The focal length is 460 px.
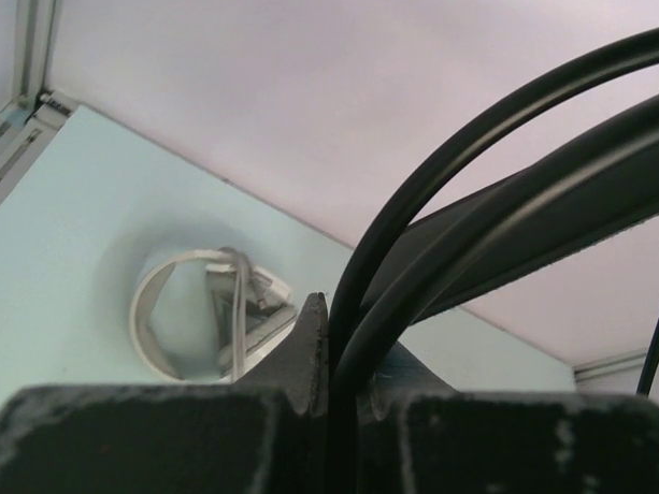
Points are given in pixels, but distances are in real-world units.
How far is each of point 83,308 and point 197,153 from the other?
0.918 feet

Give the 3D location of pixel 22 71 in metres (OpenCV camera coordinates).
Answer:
(-0.394, -0.226, 0.608)

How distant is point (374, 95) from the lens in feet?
1.873

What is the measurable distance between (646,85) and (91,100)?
0.711 m

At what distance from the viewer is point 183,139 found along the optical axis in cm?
68.7

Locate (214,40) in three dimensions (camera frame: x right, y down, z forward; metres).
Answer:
(-0.135, -0.245, 0.551)

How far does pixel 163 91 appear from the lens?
625 mm

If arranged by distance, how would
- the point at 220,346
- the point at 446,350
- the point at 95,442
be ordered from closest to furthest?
the point at 95,442 → the point at 220,346 → the point at 446,350

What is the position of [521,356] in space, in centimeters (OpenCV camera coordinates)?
(41.0, 23.2, 96.2)

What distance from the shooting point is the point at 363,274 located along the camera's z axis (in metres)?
0.103

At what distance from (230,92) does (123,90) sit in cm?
15.3

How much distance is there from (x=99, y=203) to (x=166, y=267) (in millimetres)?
139

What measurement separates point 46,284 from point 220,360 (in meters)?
0.215

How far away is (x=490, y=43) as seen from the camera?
491 mm

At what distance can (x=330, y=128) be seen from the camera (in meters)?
0.624

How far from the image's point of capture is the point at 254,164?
0.704m

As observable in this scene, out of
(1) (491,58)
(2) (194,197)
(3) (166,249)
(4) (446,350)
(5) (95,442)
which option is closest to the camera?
(5) (95,442)

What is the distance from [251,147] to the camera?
2.225ft

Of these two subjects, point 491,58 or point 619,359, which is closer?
point 491,58

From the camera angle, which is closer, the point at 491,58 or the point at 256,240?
the point at 491,58

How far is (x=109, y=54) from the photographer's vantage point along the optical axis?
1.950 feet

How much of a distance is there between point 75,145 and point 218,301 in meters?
0.284
